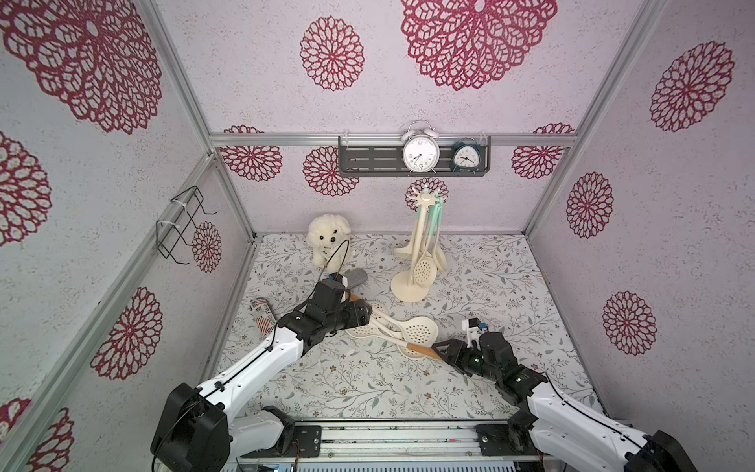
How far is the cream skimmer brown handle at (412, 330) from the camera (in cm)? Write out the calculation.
Edge pixels: (412, 314), (412, 345)
Physical size ≈ 9.6 cm
Size in pixels = 345 − 314 = 31 px
Focal length ≈ 290 px
Distance = focal length × physical size ÷ size in pixels = 290 × 9.6 ÷ 31 = 89.8 cm
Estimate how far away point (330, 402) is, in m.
0.823
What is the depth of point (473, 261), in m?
1.152
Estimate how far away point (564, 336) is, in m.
0.949
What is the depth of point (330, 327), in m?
0.670
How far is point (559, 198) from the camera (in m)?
1.083
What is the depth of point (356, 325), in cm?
72.8
